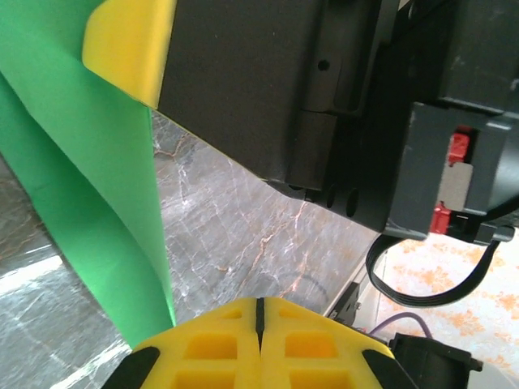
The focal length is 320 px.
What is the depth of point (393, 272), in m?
0.642
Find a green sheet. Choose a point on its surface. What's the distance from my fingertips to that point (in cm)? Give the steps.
Where the fingertips would meet: at (259, 313), depth: about 9.4 cm
Green sheet: at (76, 146), depth: about 9.9 cm
Forward = object depth - fingertip depth = 9.9 - 9.4 = 0.5 cm
Right of the fingertips: about -5.7 cm
Down from the fingertips: about -5.0 cm
Straight-line distance = sqrt(forward^2 + right^2 + down^2) = sqrt(0.5^2 + (-5.7)^2 + (-5.0)^2) = 7.6 cm
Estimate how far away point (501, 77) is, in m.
0.054
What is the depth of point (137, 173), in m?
0.119
